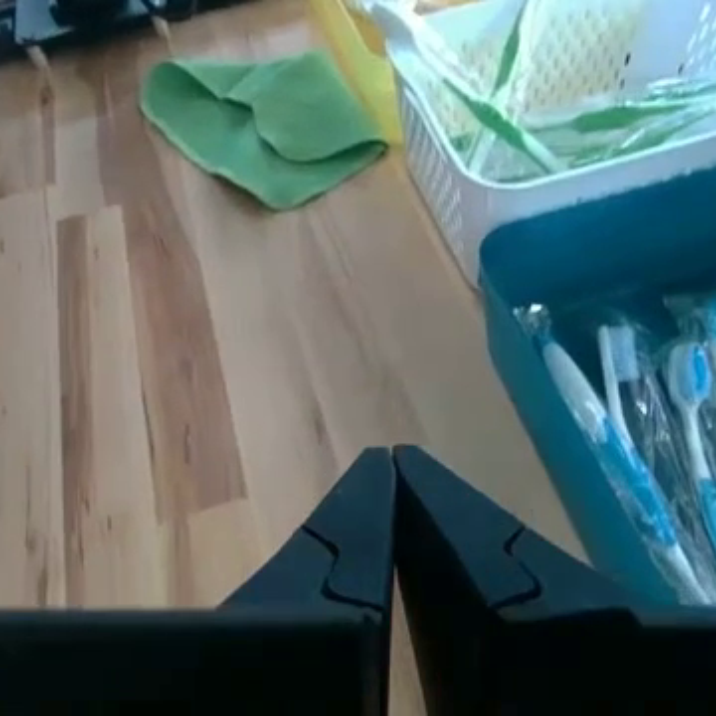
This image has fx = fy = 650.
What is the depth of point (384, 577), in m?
0.064
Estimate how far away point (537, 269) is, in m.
0.313
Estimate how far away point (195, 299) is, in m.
0.373
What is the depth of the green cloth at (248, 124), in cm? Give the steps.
Actual size ≈ 12.4 cm
Endpoints: (194, 162), (334, 66)
Apparent size = √((334 − 194)² + (162 − 66)²) = 170 px
Distance = focal length × actual size / apparent size = 650 × 12.4 / 170 = 47.4 cm
